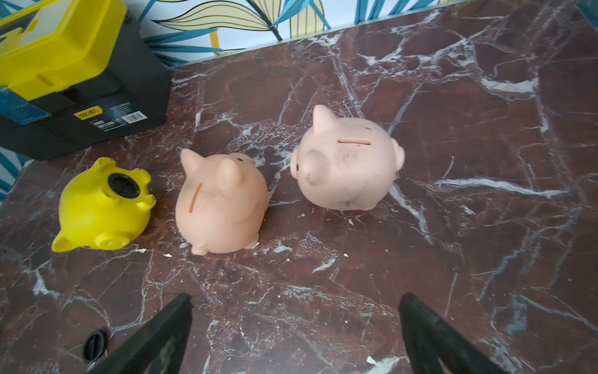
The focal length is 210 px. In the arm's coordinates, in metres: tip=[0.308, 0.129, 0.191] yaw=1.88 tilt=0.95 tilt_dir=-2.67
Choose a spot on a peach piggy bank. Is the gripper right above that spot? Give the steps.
Peach piggy bank: at (347, 160)
Going straight down, the gripper lands at: (327, 301)
Offset right in the picture: about 0.036 m
Offset up in the picture: about 0.115 m
Picture right, in the arm's axes = (cos(yaw), sin(yaw)) = (cos(1.88), sin(1.88)) = (-0.304, 0.953)
Picture up, in the arm's axes = (-sin(yaw), cos(yaw)) = (-0.953, -0.304)
Move = offset right * picture right + offset up * picture up = 0.036 * (-0.304, 0.953) + 0.115 * (-0.953, -0.304) = (-0.121, -0.001) m
New position = tip + move = (0.308, 0.129) + (-0.121, -0.001) = (0.187, 0.128) m
Length of the move = sqrt((-0.121)^2 + (-0.001)^2) = 0.121 m
Lined up (within 0.02 m)? 0.121 >= 0.02, so no
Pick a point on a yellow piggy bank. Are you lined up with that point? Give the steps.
Yellow piggy bank: at (106, 200)
Going straight down, the gripper lands at: (327, 301)
Offset right in the picture: about -0.271 m
Offset up in the picture: about 0.105 m
Picture right, in the arm's axes = (cos(yaw), sin(yaw)) = (cos(1.88), sin(1.88)) = (-0.304, 0.953)
Picture up, in the arm's axes = (-sin(yaw), cos(yaw)) = (-0.953, -0.304)
Move = offset right * picture right + offset up * picture up = -0.271 * (-0.304, 0.953) + 0.105 * (-0.953, -0.304) = (-0.018, -0.290) m
New position = tip + move = (0.308, 0.129) + (-0.018, -0.290) = (0.290, -0.161) m
Length of the move = sqrt((-0.018)^2 + (-0.290)^2) = 0.291 m
Lined up (within 0.02 m)? 0.291 >= 0.02, so no
